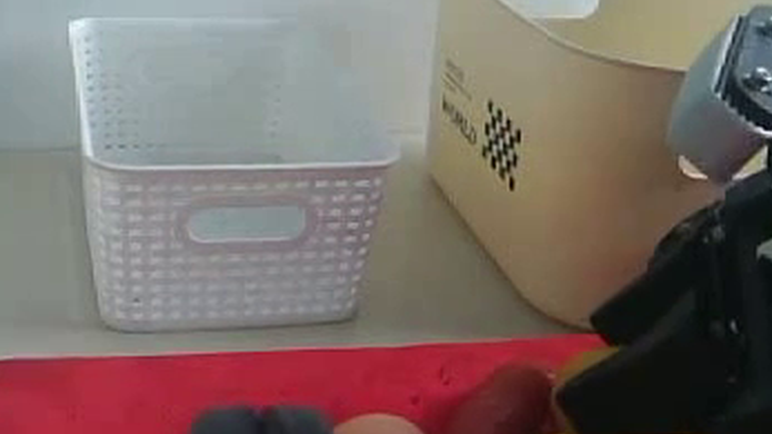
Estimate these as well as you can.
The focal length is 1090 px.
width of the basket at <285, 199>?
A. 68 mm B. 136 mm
B
